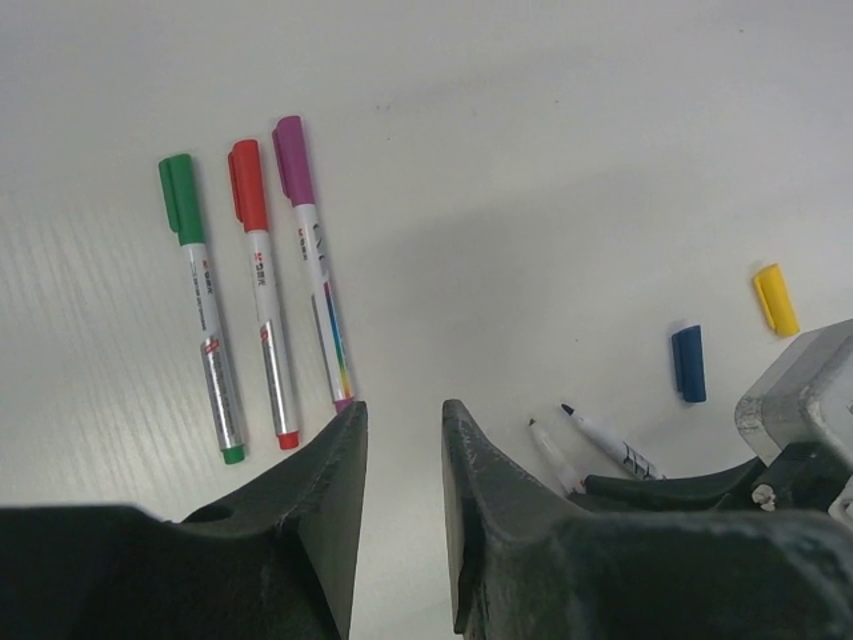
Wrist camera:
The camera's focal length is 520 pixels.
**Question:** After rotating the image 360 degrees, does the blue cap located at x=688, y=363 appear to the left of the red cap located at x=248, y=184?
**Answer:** no

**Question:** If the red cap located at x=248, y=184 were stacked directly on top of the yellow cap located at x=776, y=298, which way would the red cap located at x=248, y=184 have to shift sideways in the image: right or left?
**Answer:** right

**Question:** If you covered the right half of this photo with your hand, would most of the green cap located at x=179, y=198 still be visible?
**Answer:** yes

